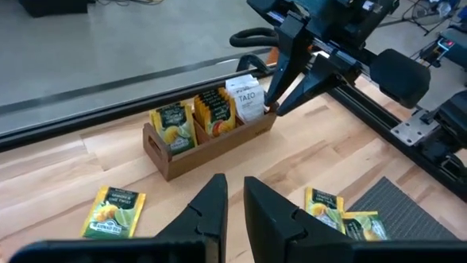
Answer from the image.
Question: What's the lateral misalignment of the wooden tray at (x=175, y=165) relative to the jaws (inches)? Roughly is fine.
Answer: Left 3 inches

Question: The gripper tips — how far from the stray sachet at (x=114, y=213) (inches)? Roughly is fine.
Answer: 11 inches

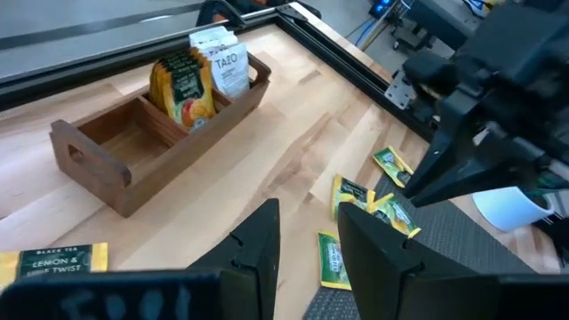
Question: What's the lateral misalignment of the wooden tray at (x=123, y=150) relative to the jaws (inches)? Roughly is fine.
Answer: Left 7 inches

